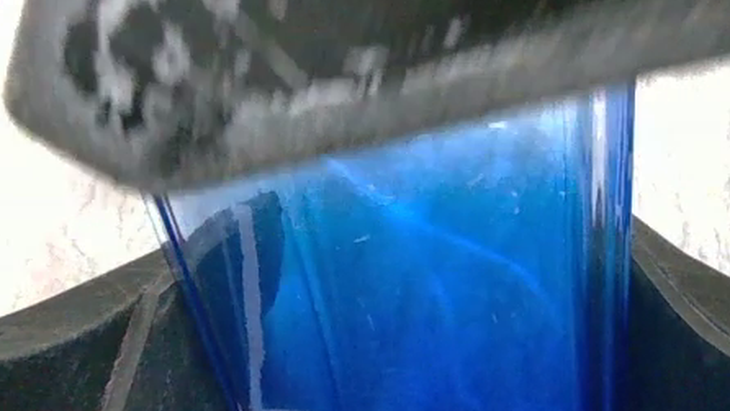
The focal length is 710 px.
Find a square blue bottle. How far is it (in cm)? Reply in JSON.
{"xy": [403, 270], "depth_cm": 8.5}
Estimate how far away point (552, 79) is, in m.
0.040
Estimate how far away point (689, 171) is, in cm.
28.2
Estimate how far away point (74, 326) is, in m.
0.079
